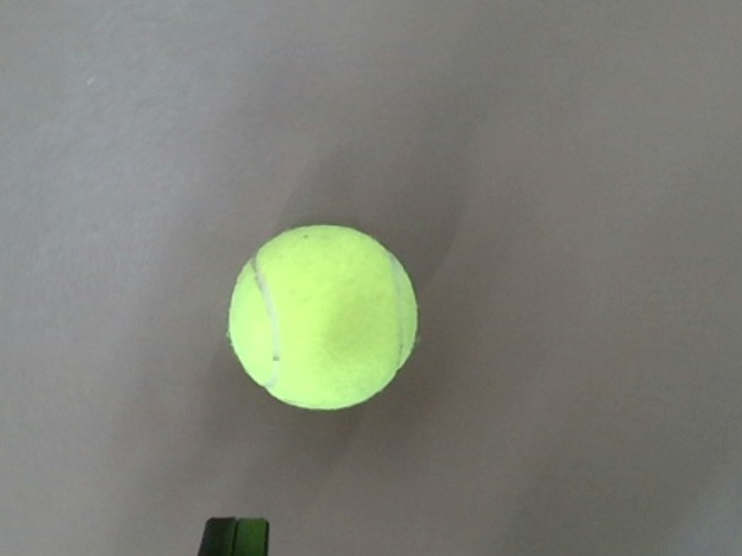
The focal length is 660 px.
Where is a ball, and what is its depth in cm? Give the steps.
Pixel: (322, 316)
Endpoints: (229, 317), (417, 317)
Apparent size = 417 - 229 = 188 px
Actual size: about 6.5 cm
Distance = focal length * actual size / apparent size = 660 * 6.5 / 188 = 22.8 cm
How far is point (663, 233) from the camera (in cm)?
27.0
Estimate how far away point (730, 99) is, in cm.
26.4
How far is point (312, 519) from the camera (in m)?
0.277
